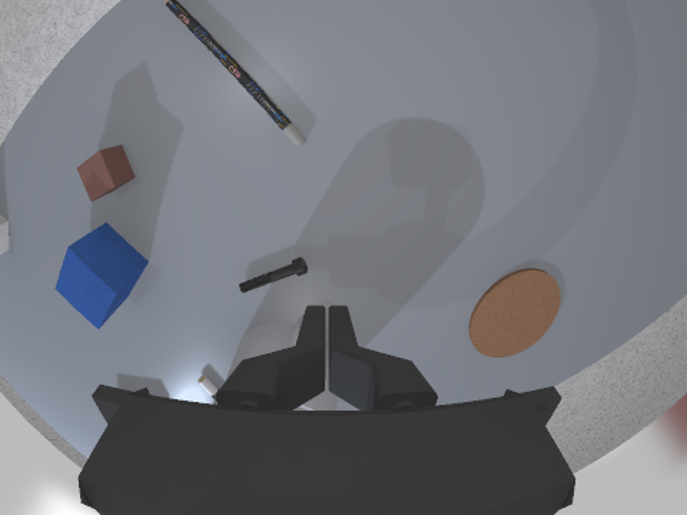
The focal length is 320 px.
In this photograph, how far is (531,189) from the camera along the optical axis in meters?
0.20

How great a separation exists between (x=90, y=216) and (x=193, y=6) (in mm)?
182

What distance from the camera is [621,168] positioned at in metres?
0.20

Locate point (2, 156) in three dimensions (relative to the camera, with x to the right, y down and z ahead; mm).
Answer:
(-333, -100, 168)

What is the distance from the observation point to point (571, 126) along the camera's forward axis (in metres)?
0.18

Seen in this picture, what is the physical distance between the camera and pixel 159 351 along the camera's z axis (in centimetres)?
26.3

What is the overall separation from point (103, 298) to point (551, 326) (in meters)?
0.39

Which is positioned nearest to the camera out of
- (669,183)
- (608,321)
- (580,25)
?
(580,25)

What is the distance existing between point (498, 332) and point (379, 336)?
0.11 m

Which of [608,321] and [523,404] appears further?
[608,321]

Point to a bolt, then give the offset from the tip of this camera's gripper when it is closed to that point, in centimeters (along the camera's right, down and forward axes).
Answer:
(275,275), offset (-4.2, -1.4, 10.3)

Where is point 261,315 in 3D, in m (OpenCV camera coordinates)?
(-0.066, 0.046, 0.245)

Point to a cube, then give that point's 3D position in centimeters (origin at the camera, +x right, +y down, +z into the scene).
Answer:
(99,273), at (-16.8, 1.1, 17.3)

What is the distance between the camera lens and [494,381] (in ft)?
0.95

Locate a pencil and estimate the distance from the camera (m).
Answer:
(236, 72), 0.162 m

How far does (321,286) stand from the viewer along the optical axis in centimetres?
23.5

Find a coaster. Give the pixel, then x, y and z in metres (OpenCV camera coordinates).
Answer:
(514,312), at (0.150, 0.048, 0.247)

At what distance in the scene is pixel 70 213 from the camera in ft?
0.66

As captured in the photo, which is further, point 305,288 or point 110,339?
point 110,339

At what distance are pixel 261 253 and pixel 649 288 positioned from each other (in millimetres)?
427

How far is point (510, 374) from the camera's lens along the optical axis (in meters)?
0.29

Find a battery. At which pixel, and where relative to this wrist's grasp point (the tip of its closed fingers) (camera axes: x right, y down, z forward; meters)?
[208, 386], offset (-0.124, 0.100, 0.155)

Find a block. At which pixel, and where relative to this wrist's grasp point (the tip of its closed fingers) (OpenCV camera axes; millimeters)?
(105,172), offset (-151, -83, 47)
